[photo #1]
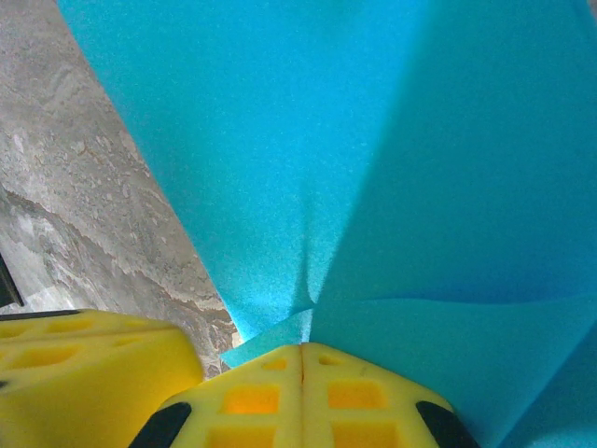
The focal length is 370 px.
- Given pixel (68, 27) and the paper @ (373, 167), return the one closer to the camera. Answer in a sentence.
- The paper @ (373, 167) is nearer the lens.
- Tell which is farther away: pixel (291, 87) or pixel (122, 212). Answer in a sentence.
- I think pixel (122, 212).
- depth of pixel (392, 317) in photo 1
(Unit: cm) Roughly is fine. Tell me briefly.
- Approximately 7cm.
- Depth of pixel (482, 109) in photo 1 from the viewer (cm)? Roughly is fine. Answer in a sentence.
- The depth is 5cm.
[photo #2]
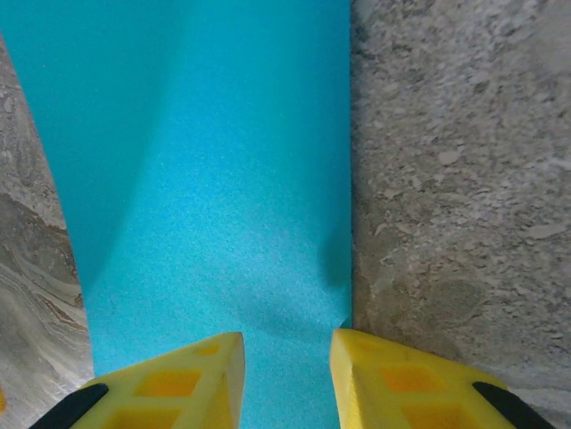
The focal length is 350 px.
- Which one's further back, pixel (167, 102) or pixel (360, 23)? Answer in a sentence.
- Pixel (167, 102) is the farther one.
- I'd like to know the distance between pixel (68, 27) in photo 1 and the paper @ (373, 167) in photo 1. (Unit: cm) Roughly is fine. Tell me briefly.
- Estimated: 11cm.
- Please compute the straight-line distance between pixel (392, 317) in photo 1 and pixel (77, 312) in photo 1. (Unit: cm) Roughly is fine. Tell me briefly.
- Estimated: 8cm.
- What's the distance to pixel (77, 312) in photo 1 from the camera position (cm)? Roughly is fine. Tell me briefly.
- Roughly 10cm.
